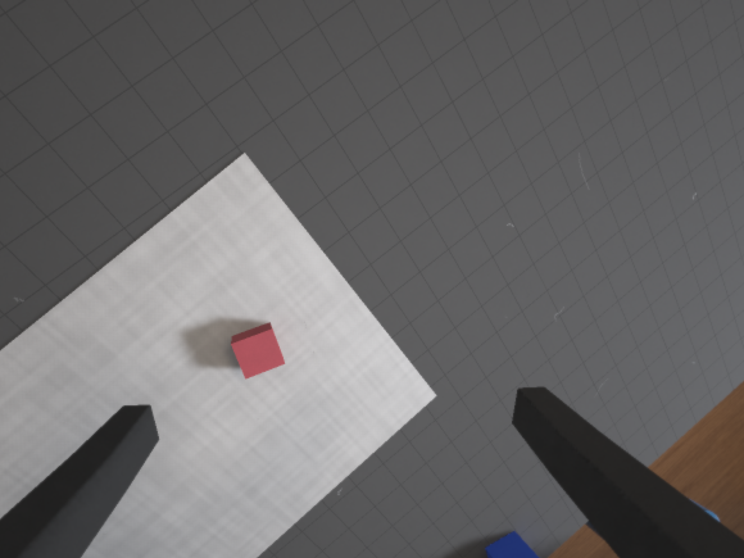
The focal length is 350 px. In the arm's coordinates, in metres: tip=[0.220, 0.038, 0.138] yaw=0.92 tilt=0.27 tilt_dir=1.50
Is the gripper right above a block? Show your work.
Block: at (257, 350)
Where the gripper would land: (285, 315)
Error right in the picture ≈ -0.020 m
Error up in the picture ≈ -0.015 m
Picture right, in the arm's axes = (cos(yaw), sin(yaw)) = (cos(0.92), sin(0.92)) = (0.606, 0.796)
Picture up, in the arm's axes = (-sin(yaw), cos(yaw)) = (-0.796, 0.606)
Move = error right × picture right + error up × picture up = -0.020 × (0.606, 0.796) + (-0.015) × (-0.796, 0.606) = (0.000, -0.025) m
New position = tip + move = (0.220, 0.038) + (0.000, -0.025) = (0.220, 0.013) m
Distance to move = √(0.000² + (-0.025)²) = 0.025 m
Lined up (within 0.02 m)? 0.025 ≥ 0.02, so no
